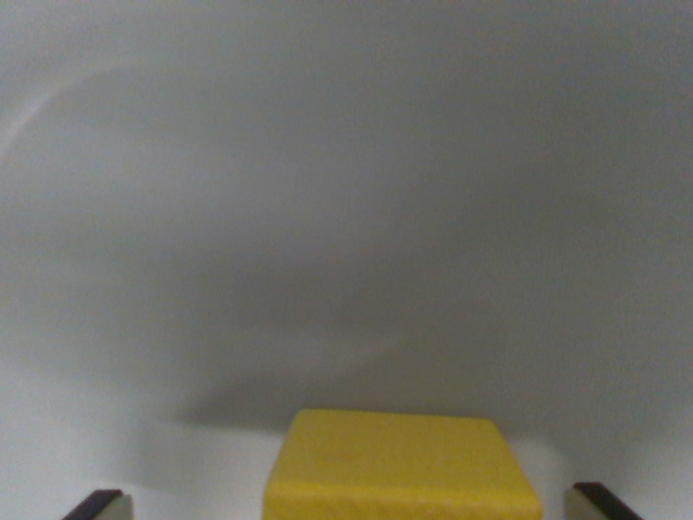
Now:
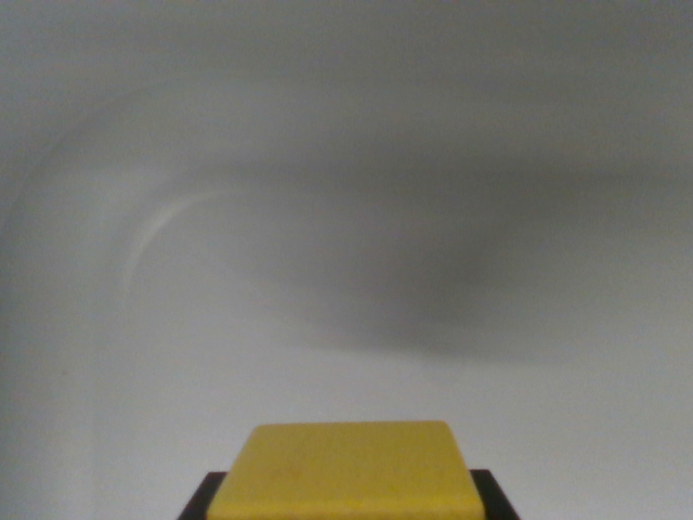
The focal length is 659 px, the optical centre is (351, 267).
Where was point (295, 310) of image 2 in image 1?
[244, 247]
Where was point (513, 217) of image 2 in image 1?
[589, 99]
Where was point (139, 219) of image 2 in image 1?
[1, 102]
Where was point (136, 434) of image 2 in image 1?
[2, 438]
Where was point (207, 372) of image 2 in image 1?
[108, 342]
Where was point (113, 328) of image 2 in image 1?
out of view
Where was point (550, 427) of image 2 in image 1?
[640, 432]
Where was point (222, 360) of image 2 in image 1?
[132, 324]
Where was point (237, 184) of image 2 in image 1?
[153, 47]
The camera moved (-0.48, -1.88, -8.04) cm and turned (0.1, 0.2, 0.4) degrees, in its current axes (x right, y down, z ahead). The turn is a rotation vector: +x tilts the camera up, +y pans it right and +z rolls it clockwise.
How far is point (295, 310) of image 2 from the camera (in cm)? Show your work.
In image 1: (244, 247)
Lens distortion: small
With the camera's turn undone = (244, 247) rotated by (-0.1, -0.2, -0.4) degrees = (242, 249)
Disparity in y = 249 - 310 = -61 px
Pixels from centre = 249 - 267 = -18 px
Depth = (focal length · move down - pixels from centre · move ahead) / disparity = (659 · (-1.88) - (-18) · (-8.04)) / (-61) = (-1238.92 - 144.72) / (-61) = -1383.64 / (-61) = 22.7 cm
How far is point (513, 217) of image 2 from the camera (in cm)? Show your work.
In image 1: (589, 99)
Lens distortion: small
With the camera's turn undone = (589, 99) rotated by (-0.1, -0.2, -0.4) degrees = (585, 99)
Disparity in y = 99 - 217 = -118 px
Pixels from centre = 99 - 267 = -168 px
Depth = (focal length · move down - pixels from centre · move ahead) / disparity = (659 · (-1.88) - (-168) · (-8.04)) / (-118) = (-1238.92 - 1350.72) / (-118) = -2589.64 / (-118) = 21.9 cm
